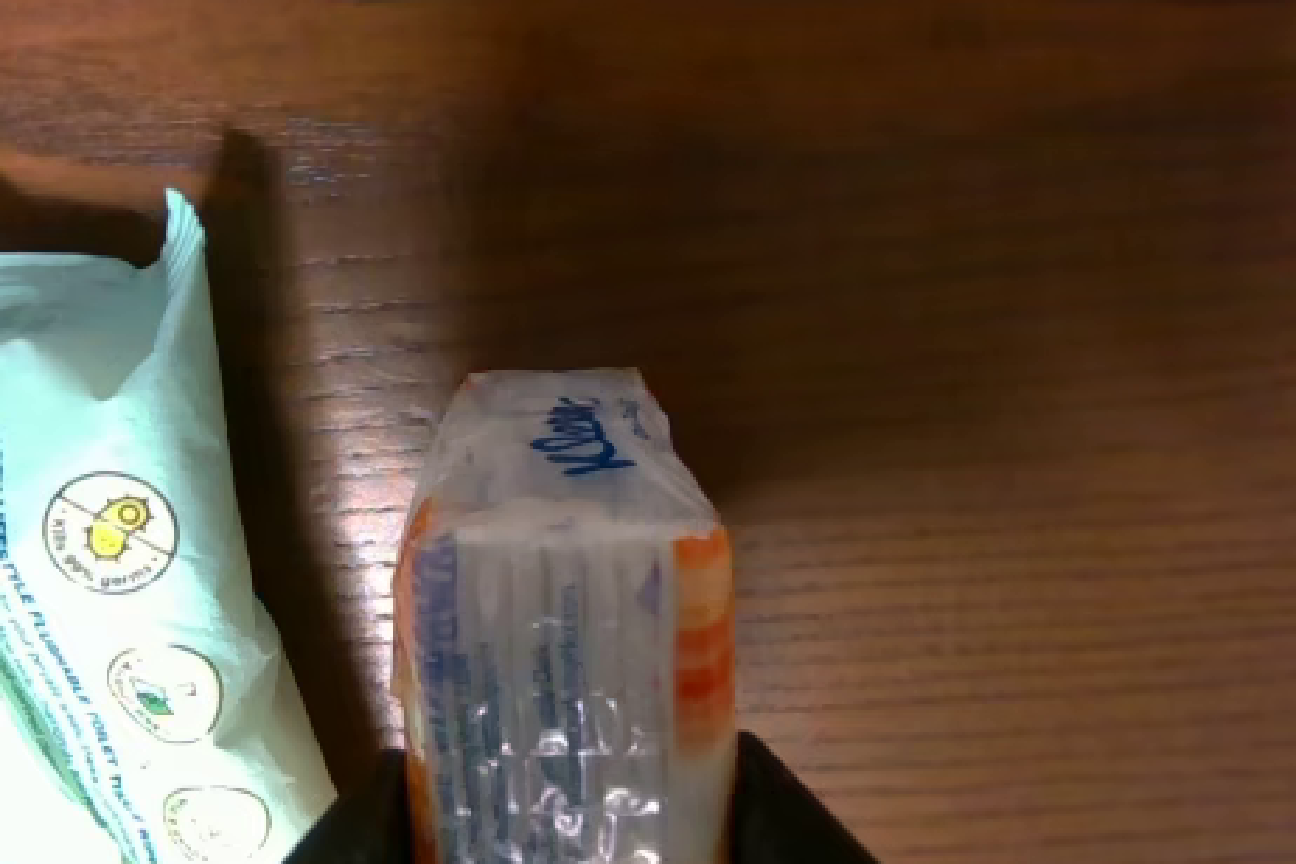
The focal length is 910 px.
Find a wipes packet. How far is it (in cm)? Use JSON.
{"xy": [565, 643], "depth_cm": 6.9}
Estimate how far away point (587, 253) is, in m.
0.110
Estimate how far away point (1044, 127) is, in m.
0.105
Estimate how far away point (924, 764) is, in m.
0.135
